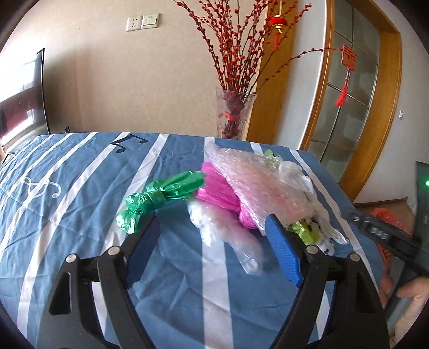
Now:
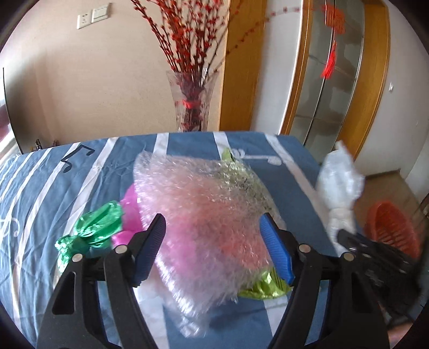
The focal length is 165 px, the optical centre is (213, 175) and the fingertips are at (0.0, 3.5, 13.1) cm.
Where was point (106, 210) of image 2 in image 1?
[185, 175]
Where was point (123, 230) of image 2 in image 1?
[206, 186]
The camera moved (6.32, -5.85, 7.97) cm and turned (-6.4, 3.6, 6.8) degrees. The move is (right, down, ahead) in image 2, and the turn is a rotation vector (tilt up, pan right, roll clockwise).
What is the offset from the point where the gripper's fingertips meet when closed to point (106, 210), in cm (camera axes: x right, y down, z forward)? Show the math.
Match in image 1: (185, 175)
Lens distortion: too large to triangulate
Depth ≈ 15.2 cm
Right of the camera ≈ -11.8 cm
Down from the camera ≈ 3.8 cm
Offset = (right, down, depth) - fingertips = (-11.8, 3.8, 15.2) - (0.0, 3.5, 13.1) = (-11.8, 0.3, 2.1) cm
Between the fingers? no
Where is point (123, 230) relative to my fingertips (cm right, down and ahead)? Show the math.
Match in image 1: (206, 186)
Lens distortion: too large to triangulate
Depth ≈ 13.1 cm
Right of the camera ≈ -8.3 cm
Down from the camera ≈ 5.1 cm
Offset = (right, down, depth) - fingertips = (-8.3, 5.1, 13.1) - (0.0, 3.5, 13.1) = (-8.3, 1.6, 0.0) cm
Between the fingers? no
